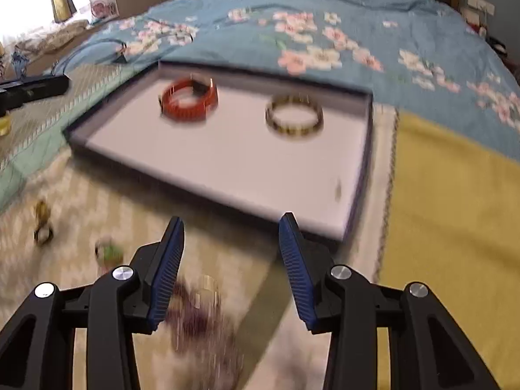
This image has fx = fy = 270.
**Question:** Is the orange-red rubber-strapped smartwatch's width under 4cm? Answer yes or no.
**Answer:** No

